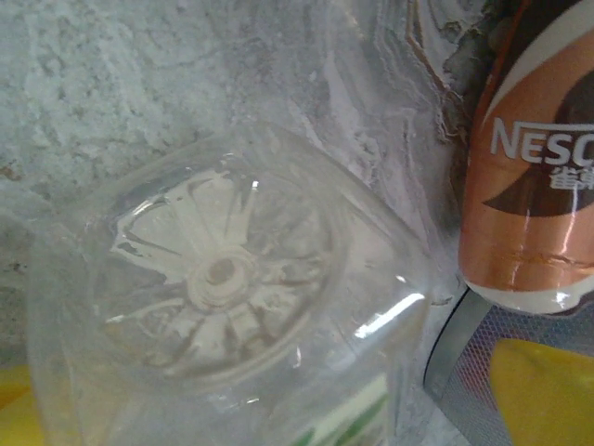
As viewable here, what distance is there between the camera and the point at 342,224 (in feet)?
0.44

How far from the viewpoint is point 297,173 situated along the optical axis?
0.367 ft

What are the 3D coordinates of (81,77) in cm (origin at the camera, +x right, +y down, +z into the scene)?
(-4.3, -2.8, 7.0)

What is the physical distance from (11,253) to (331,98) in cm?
8.8

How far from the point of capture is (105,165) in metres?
0.08

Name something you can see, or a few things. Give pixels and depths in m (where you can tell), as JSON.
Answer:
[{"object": "brown coffee bottle", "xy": [534, 167], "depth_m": 0.118}, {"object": "clear bottle", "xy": [223, 279]}]

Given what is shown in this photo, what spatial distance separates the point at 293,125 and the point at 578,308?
5.04 inches

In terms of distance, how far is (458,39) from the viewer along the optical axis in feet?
0.41

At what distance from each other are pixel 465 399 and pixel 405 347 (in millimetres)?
63

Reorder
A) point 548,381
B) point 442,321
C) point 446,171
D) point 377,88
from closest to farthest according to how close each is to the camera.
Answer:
1. point 548,381
2. point 377,88
3. point 446,171
4. point 442,321

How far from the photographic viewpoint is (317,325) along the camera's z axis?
6.04 inches

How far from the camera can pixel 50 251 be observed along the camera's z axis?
0.08m

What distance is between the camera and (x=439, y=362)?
0.26 metres

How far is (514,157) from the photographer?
0.396 feet

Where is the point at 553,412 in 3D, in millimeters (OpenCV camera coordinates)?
(48, 36, 69)

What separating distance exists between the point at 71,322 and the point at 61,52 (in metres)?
0.06

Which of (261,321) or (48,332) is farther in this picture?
(261,321)

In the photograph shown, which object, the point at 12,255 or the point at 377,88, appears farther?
the point at 377,88
